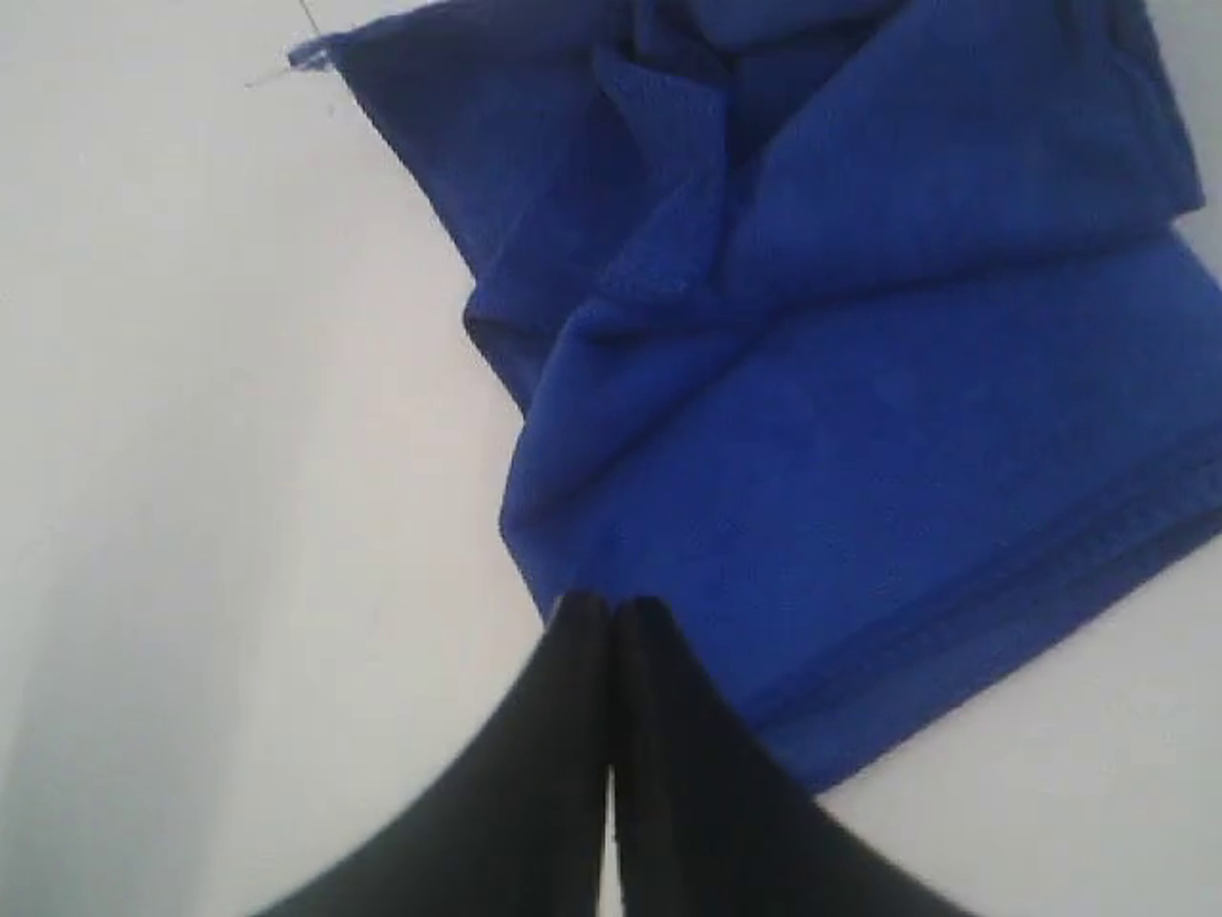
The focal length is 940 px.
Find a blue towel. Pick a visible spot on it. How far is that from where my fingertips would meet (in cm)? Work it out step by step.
Where the fingertips would meet: pixel (604, 667), depth ≈ 12.0 cm
Blue towel: pixel (842, 310), depth ≈ 23.2 cm
Forward = object depth − fingertip depth = 23.2 − 12.0 = 11.2 cm
Right of the fingertips ≈ 5.8 cm
Down from the fingertips ≈ -5.8 cm
Straight-line distance = √(forward² + right² + down²) = √(11.2² + 5.8² + (-5.8)²) = 13.9 cm
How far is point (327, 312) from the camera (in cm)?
34.6
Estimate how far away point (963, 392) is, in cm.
21.4
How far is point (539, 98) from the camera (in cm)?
29.3
